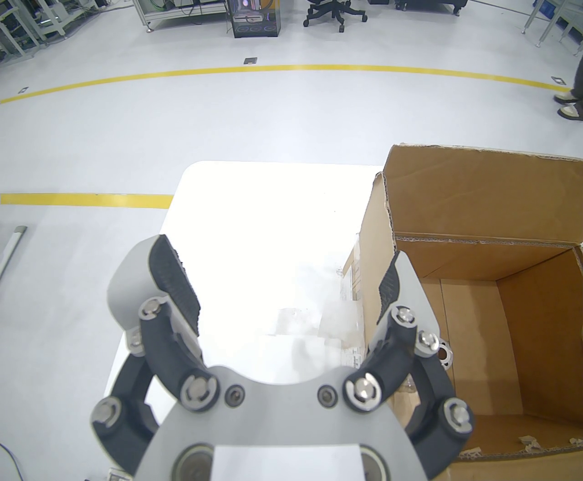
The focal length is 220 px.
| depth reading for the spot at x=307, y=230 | 19in. |
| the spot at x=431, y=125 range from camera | 59in. |
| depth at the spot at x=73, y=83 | 79in. |
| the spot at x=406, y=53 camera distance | 76in. |
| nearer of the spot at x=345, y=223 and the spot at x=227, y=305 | The spot at x=227, y=305. |
